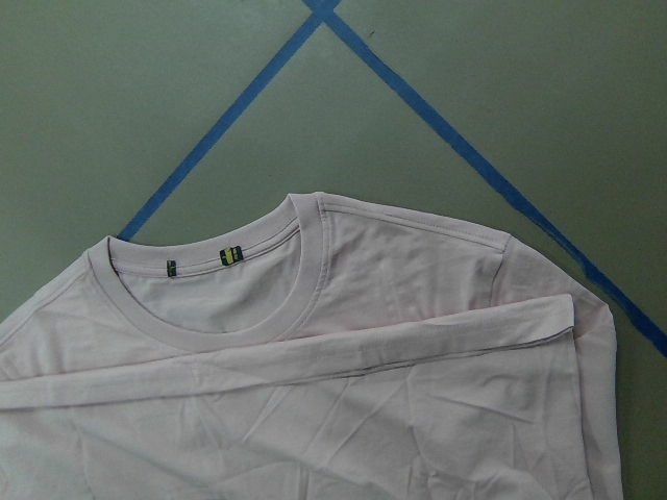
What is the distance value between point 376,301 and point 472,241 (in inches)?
3.09

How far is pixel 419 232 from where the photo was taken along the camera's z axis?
335 mm

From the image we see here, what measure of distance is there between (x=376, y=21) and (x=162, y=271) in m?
0.24

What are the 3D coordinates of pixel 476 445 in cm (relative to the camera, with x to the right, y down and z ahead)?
(9.8, 13.6, 33.3)

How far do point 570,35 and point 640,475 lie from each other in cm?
29.0

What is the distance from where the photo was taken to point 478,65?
322mm

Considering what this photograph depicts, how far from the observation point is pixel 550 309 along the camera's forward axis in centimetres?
31.8

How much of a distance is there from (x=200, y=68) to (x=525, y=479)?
0.37 metres

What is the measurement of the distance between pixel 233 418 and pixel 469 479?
176mm

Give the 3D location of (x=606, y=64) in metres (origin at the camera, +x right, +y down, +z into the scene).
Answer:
(0.174, -0.118, 0.308)

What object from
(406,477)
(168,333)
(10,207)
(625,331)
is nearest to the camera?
(625,331)

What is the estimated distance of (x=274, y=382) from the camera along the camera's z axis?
1.181 ft

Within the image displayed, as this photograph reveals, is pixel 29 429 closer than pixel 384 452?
No

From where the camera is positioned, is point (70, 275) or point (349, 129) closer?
point (349, 129)

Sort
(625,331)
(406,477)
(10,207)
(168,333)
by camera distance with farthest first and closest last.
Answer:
(10,207) > (168,333) > (406,477) > (625,331)

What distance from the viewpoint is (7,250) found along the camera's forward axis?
400 mm

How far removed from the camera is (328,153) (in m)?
0.34

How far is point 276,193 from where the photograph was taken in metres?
0.35

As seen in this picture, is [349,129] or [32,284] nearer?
[349,129]

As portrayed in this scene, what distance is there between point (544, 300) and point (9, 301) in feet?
1.37

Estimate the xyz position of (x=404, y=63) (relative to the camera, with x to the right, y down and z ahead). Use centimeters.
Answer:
(4.8, -12.8, 33.2)

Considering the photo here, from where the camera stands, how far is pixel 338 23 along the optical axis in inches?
13.37

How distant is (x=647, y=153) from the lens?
305 millimetres
